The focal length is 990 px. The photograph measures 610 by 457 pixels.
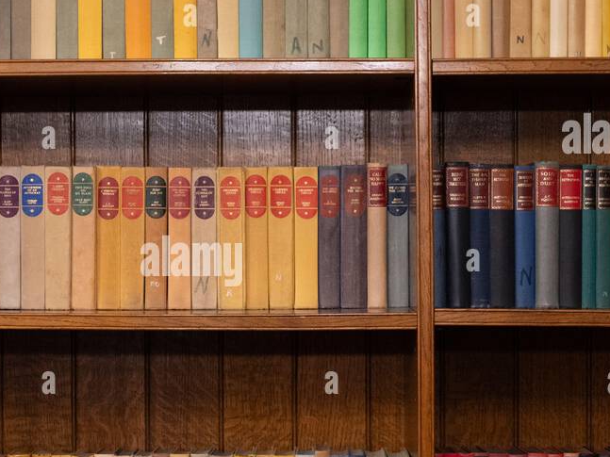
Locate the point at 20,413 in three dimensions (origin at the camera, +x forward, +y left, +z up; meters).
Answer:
(1.93, 0.57, -0.37)

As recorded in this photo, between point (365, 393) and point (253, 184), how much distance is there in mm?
499

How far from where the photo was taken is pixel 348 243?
182 cm

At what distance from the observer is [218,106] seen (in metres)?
1.99

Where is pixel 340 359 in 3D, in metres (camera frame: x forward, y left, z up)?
(2.00, -0.07, -0.26)

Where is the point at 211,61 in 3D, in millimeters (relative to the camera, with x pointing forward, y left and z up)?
(1718, 162, 287)

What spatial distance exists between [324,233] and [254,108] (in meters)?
0.34

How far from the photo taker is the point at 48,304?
69.2 inches

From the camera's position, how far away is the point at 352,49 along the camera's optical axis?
1.82m

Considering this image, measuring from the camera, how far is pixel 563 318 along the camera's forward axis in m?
1.75

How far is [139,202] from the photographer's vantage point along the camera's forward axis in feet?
5.87

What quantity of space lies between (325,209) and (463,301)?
0.98 feet

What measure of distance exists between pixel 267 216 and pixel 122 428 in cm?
53

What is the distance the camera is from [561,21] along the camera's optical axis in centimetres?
186

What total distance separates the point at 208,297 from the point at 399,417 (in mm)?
488

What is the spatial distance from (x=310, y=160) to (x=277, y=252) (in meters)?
0.27

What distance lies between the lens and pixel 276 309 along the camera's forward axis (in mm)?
1806

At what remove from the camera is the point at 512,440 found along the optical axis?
2009mm
